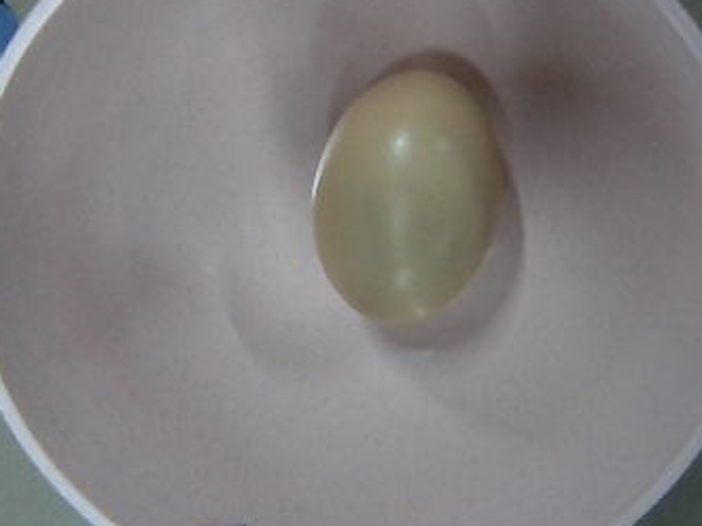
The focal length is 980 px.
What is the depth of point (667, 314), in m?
0.209
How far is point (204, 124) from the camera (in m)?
0.213
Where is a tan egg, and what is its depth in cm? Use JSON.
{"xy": [408, 191], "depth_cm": 20.1}
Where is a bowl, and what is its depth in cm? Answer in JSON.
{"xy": [177, 363], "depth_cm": 21.9}
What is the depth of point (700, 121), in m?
0.184
